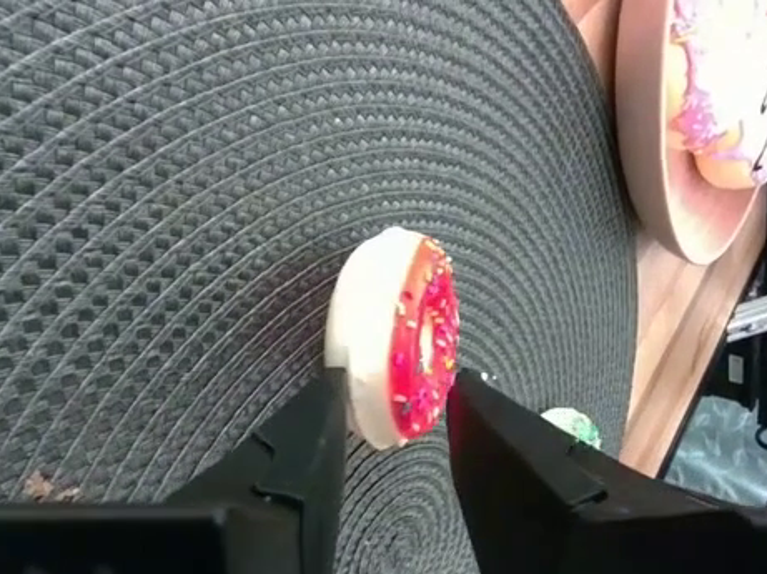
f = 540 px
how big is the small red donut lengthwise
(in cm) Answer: roughly 4.7 centimetres
